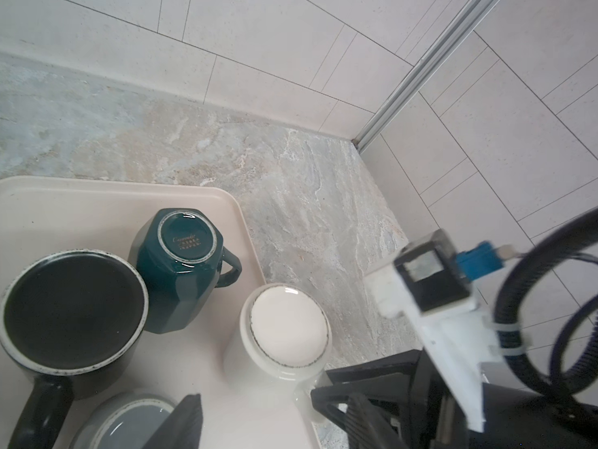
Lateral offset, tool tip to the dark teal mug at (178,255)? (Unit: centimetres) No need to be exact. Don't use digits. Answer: Left: seven centimetres.
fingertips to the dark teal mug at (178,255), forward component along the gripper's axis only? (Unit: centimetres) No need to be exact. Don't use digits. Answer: Twelve centimetres.
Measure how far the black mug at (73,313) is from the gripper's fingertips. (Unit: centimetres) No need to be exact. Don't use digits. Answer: Fifteen centimetres.
